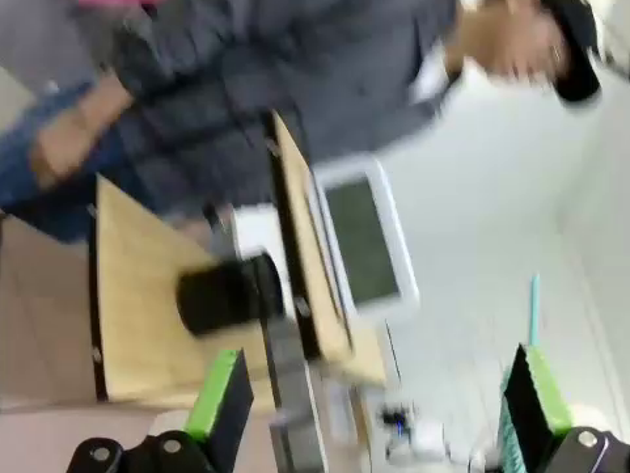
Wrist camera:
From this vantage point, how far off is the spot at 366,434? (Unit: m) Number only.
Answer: 2.48
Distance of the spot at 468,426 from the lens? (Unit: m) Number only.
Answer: 3.40
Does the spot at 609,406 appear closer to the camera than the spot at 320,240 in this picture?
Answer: No.
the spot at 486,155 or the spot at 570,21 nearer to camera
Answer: spot at 570,21
